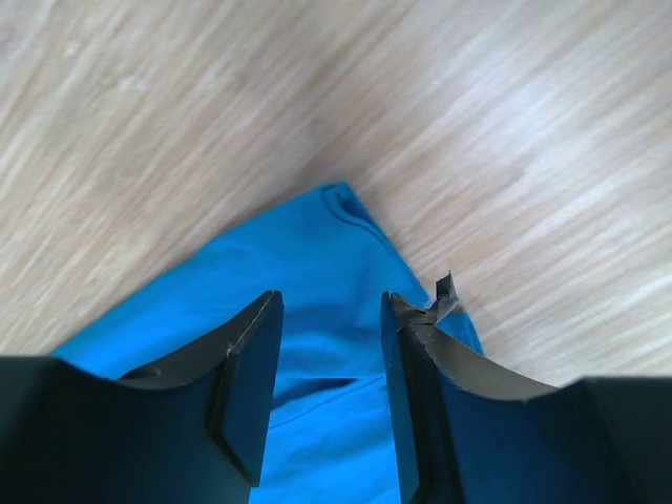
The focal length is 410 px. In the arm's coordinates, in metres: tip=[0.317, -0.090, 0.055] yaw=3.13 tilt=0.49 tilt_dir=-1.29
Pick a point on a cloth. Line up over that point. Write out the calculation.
Cloth: pixel (318, 249)
Spot straight below the gripper: (345, 255)
Offset right in the picture ≈ -0.012 m
Offset up in the picture ≈ 0.002 m
Picture right, in the arm's axes = (cos(yaw), sin(yaw)) = (cos(3.13), sin(3.13)) = (-1.000, 0.012)
Picture up, in the arm's axes = (-sin(yaw), cos(yaw)) = (-0.012, -1.000)
Move = offset right × picture right + offset up × picture up = -0.012 × (-1.000, 0.012) + 0.002 × (-0.012, -1.000) = (0.012, -0.002) m
Target = tip + move = (0.317, -0.090) + (0.012, -0.002) = (0.329, -0.092) m
Distance to move = √(0.012² + (-0.002)²) = 0.012 m
Lined up before the move (within 0.02 m)? 0.012 < 0.02, so yes
